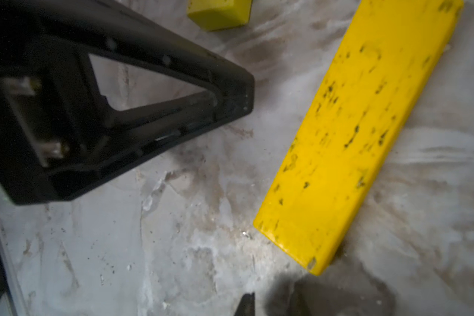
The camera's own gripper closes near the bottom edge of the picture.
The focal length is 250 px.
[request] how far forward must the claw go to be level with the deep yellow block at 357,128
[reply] 1.5 cm
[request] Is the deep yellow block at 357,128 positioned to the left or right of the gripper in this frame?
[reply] Right
